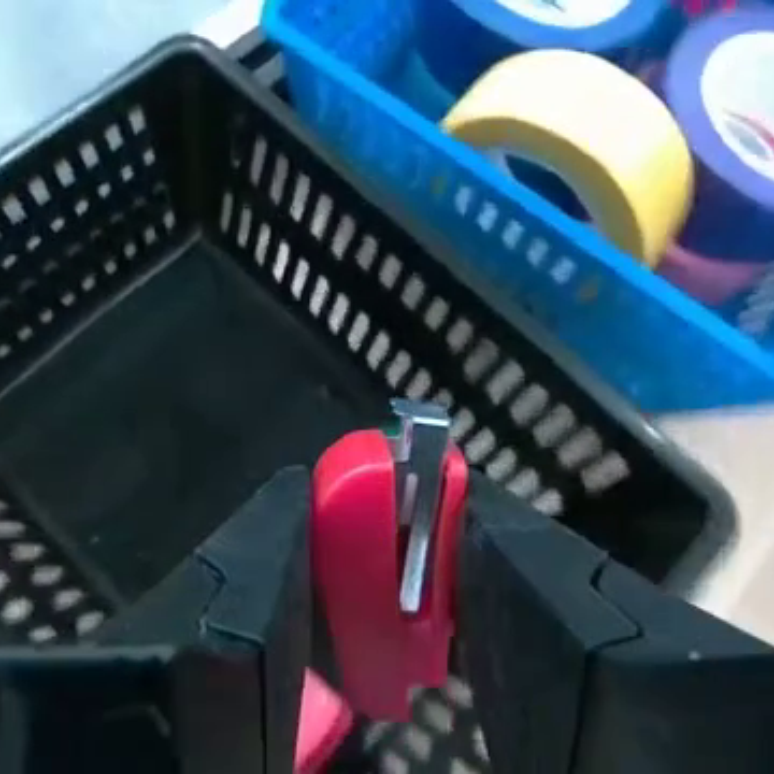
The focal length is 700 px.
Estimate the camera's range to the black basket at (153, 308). 187 millimeters
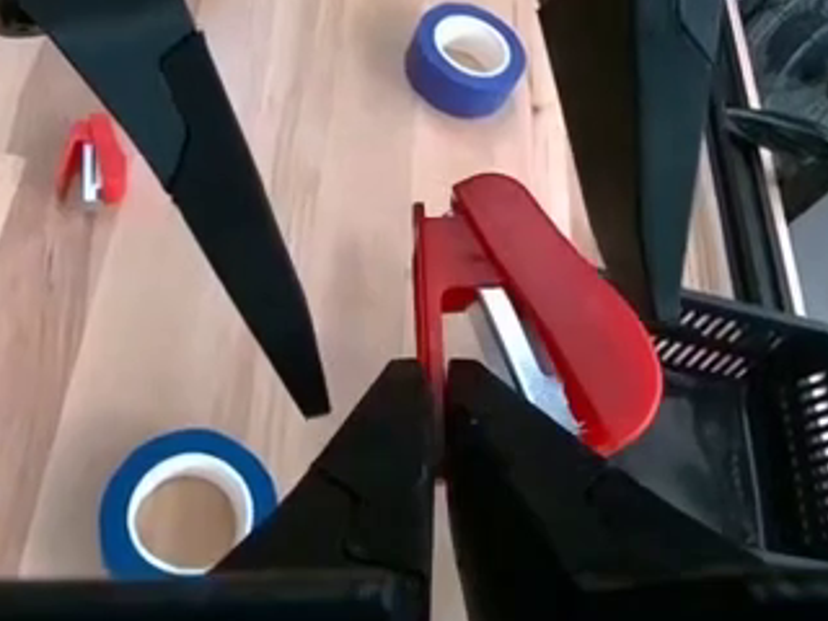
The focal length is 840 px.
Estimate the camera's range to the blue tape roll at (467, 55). 468 millimeters
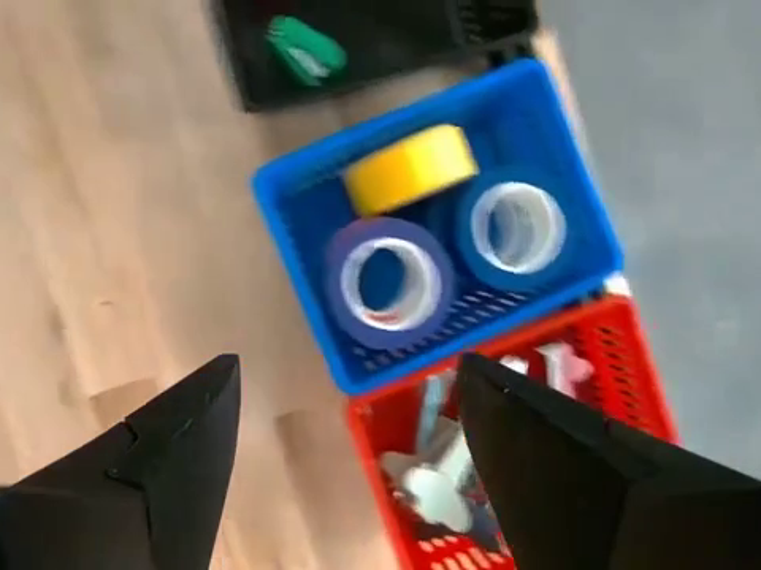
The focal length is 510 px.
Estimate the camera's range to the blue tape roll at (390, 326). 242 millimeters
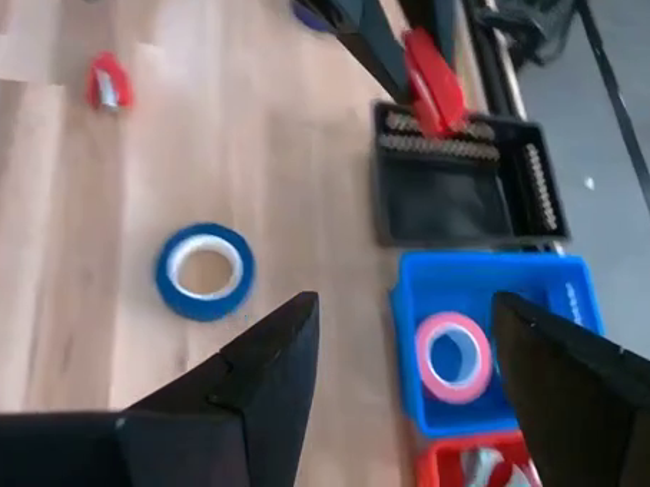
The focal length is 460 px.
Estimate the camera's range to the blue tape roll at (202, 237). 304 millimeters
